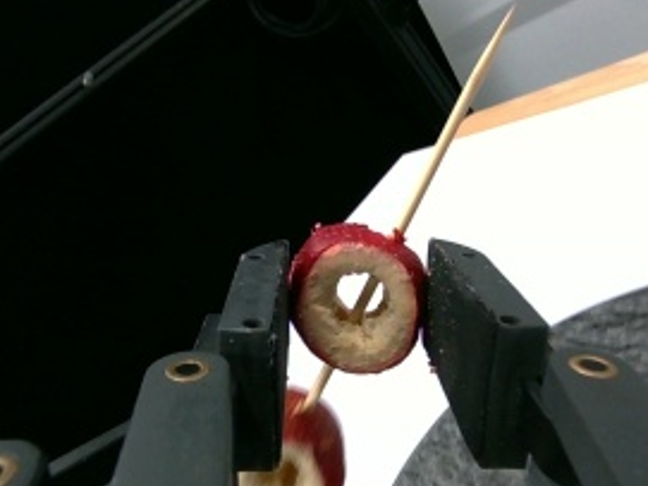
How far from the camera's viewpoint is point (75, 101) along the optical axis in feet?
3.743

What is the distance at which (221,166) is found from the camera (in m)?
1.344

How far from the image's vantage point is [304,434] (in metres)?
0.114

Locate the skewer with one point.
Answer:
[455,118]

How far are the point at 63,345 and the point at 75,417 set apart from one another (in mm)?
170

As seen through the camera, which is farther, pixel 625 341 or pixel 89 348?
pixel 89 348

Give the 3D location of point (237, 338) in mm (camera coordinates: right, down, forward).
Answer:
(-12, 13, 69)

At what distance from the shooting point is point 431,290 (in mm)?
94

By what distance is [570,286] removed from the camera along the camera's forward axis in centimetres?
24.9

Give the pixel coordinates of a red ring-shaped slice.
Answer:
(359,305)

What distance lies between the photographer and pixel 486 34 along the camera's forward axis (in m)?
1.551

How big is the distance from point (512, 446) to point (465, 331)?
17mm

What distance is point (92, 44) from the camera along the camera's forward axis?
1181 mm

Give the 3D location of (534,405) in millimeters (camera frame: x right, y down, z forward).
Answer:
(27, 21, 67)

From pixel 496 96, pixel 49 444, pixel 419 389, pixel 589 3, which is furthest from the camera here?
pixel 496 96

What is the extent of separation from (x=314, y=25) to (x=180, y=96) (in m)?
0.439

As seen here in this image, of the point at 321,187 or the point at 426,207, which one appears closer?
the point at 426,207

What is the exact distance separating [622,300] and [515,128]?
28.5 centimetres

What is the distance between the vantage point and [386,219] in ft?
1.558
